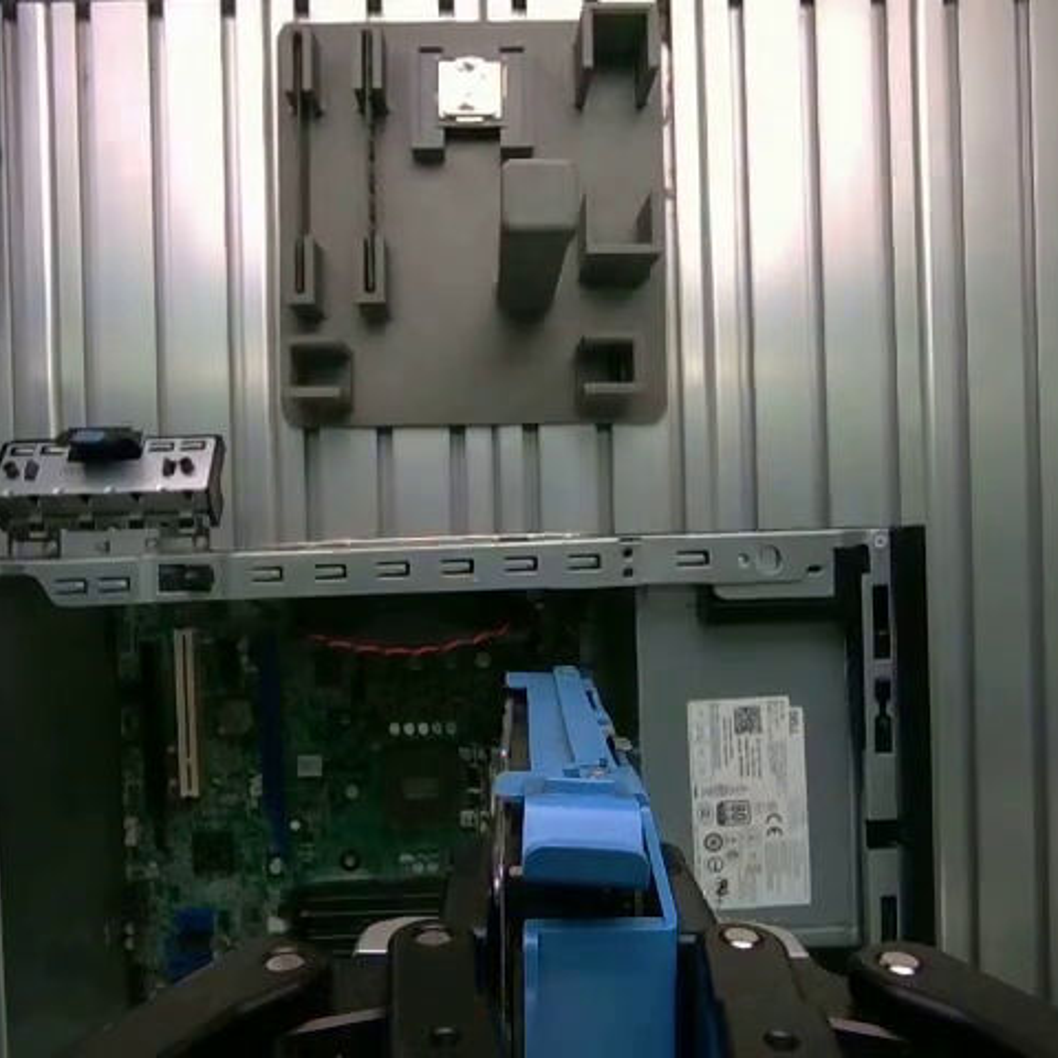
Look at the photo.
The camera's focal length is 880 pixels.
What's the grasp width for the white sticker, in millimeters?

42

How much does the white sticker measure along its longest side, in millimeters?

77

